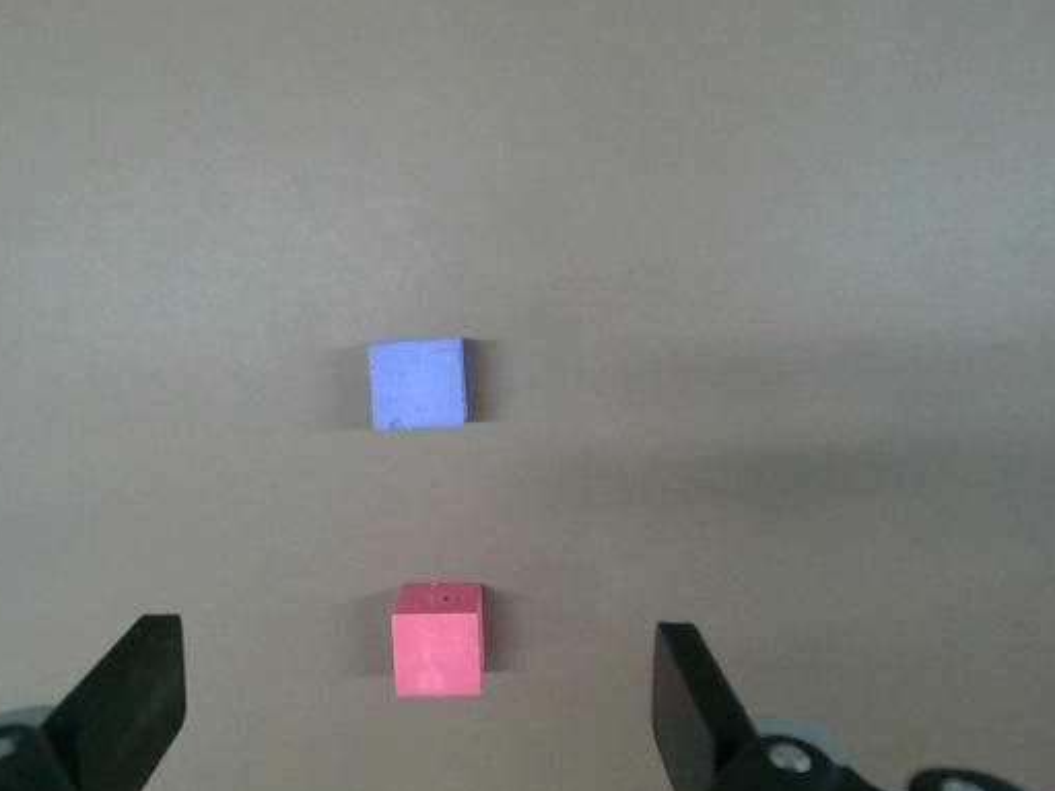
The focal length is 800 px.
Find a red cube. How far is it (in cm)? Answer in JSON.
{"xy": [437, 641], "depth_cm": 54.8}
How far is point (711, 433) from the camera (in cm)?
58.9
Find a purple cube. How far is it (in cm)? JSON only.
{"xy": [417, 384], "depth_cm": 53.3}
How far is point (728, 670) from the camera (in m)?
0.601
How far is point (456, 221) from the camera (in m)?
0.586
